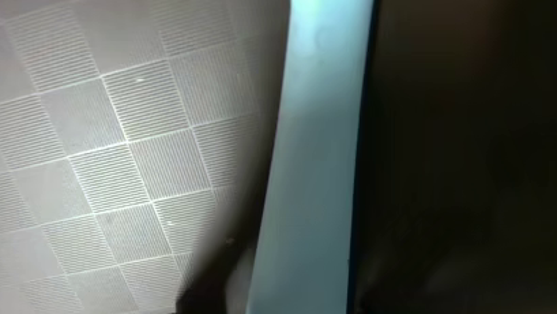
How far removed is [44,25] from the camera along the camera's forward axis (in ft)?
0.247

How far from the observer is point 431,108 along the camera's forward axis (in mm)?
76

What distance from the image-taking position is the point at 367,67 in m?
0.074

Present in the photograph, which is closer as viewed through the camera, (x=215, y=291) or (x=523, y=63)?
(x=523, y=63)

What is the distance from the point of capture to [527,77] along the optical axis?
0.239 ft

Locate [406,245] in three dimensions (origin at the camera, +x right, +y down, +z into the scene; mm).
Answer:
(25, 17, 85)

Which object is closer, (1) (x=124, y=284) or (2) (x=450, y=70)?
(2) (x=450, y=70)

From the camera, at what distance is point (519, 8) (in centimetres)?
7.0

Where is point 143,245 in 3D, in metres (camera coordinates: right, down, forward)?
(-0.028, 0.018, 0.090)

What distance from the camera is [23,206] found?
0.088 metres

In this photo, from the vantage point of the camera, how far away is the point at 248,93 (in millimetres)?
77

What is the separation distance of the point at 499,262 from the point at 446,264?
0.010 m

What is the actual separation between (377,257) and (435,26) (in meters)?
0.043

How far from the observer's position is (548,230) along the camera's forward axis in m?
0.082

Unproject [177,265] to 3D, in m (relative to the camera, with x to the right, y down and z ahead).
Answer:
(-0.021, 0.023, 0.091)

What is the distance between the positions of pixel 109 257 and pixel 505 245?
0.261 feet

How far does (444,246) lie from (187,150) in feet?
0.172

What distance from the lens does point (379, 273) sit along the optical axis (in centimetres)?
8.8

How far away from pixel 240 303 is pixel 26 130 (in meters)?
0.054
